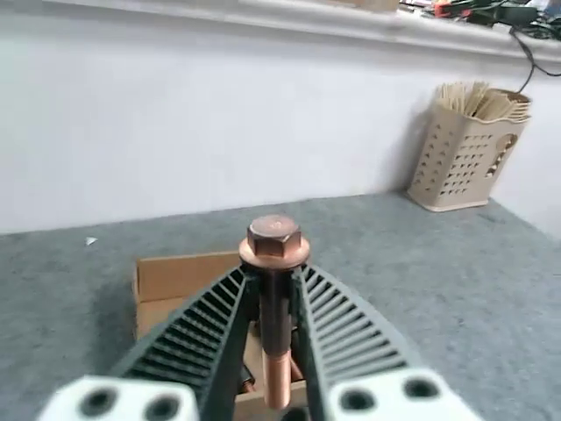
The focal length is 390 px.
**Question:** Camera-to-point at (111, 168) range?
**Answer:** Approx. 44.5 cm.

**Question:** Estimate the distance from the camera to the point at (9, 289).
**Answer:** Approx. 36.7 cm.

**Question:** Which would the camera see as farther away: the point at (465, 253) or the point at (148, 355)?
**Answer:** The point at (465, 253).

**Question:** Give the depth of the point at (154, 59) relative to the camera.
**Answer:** Approx. 40.4 cm.

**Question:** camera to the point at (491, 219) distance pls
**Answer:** Approx. 65.5 cm.

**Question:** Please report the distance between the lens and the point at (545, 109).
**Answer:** Approx. 74.5 cm.

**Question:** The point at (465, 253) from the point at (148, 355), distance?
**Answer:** Approx. 54.9 cm.

